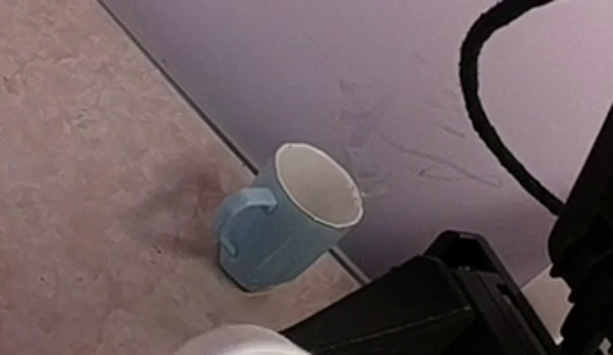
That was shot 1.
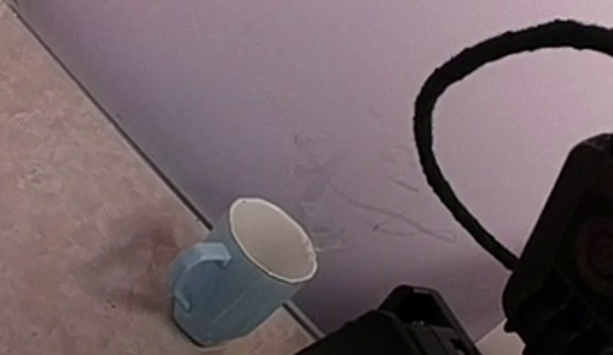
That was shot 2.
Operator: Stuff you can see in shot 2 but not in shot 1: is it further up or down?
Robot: Up.
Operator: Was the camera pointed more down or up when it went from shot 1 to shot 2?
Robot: Up.
